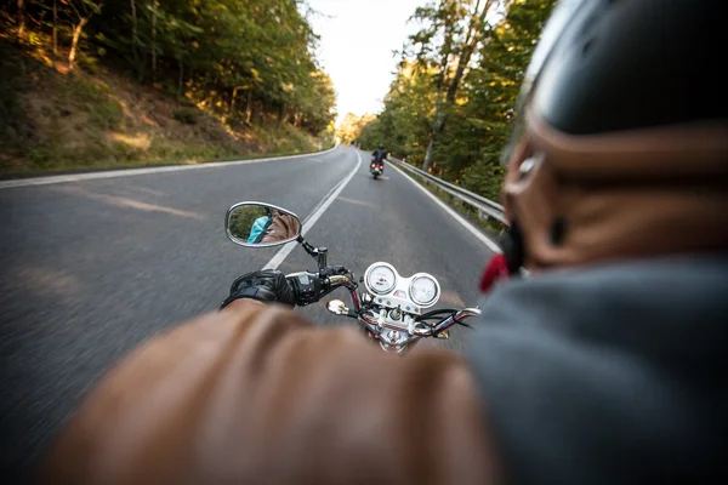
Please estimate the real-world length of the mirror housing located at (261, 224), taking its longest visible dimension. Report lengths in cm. 16.5 cm.
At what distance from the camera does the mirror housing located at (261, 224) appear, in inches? 29.5 in from the camera.
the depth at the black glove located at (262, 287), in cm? Its depth is about 52.9 cm.
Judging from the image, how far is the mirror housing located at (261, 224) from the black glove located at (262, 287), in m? My estimate is 0.253 m.
